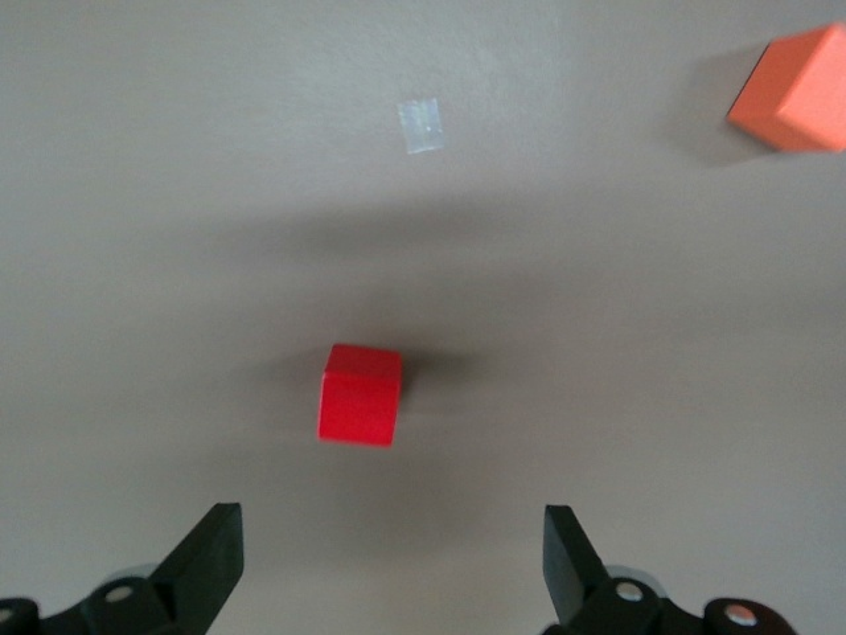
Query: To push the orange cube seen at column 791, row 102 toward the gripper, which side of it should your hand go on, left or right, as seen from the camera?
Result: right
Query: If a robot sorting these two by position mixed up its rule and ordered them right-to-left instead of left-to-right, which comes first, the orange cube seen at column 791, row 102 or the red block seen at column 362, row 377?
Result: the orange cube
